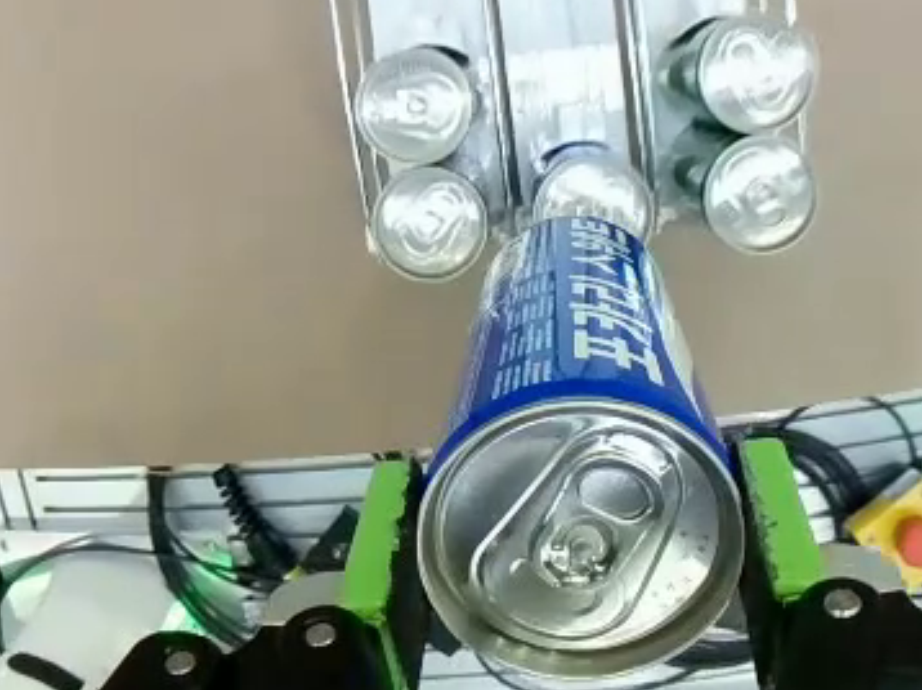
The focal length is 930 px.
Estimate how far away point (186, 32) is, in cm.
51.6
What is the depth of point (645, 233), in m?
0.395
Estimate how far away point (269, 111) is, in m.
0.526
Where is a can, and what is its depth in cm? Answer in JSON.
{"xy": [748, 70], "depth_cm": 38.0}
